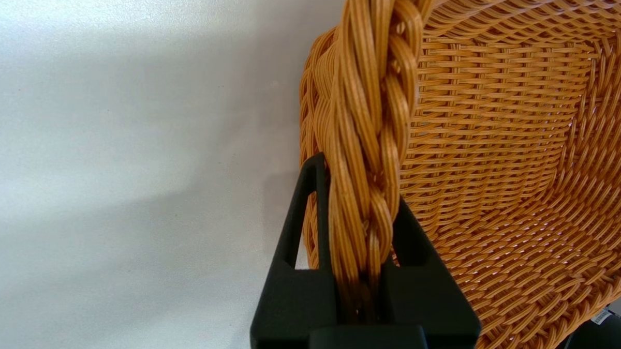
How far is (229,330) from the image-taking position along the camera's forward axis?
0.658 feet

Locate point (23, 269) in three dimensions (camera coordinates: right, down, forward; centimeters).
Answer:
(-11.8, 3.9, 14.0)

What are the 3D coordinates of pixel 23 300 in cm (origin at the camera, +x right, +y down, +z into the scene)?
(-12.1, 5.3, 14.3)

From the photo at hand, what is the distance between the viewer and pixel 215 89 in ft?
0.500

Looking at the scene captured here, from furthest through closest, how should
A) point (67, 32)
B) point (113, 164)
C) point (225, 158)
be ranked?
point (225, 158), point (113, 164), point (67, 32)

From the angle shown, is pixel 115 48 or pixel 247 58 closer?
pixel 115 48

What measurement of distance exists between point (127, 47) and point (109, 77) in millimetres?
14

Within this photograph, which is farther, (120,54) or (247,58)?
(247,58)

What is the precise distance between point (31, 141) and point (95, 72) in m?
0.035

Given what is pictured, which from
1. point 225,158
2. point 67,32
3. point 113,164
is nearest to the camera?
point 67,32

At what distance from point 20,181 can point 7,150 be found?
12 millimetres

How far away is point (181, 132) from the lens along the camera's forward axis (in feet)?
0.496

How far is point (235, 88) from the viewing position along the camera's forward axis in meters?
0.156

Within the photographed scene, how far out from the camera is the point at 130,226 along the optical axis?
0.154 m

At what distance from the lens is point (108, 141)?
13.9 centimetres

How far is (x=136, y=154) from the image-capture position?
0.146 meters

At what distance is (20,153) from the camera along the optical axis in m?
0.127

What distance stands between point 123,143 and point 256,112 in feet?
0.195

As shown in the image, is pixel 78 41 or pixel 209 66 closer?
pixel 78 41

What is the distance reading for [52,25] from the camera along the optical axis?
11.9 cm

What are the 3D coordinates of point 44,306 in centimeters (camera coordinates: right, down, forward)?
(-11.6, 5.8, 14.7)

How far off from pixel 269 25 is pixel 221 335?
17.5cm

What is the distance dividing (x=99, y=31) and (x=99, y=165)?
0.053 metres
